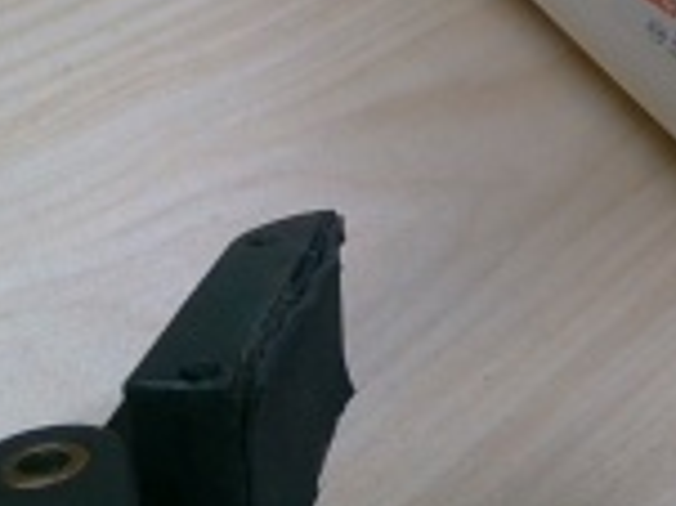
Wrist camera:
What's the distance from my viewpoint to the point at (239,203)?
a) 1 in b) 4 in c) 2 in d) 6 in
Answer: d) 6 in
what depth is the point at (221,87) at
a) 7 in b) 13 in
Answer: a) 7 in
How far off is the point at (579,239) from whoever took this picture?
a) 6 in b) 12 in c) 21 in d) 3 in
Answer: a) 6 in
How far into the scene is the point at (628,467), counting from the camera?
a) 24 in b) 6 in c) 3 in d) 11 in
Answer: b) 6 in
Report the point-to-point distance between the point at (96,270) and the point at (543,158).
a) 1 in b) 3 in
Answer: b) 3 in
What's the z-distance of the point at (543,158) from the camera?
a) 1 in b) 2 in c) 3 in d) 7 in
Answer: d) 7 in
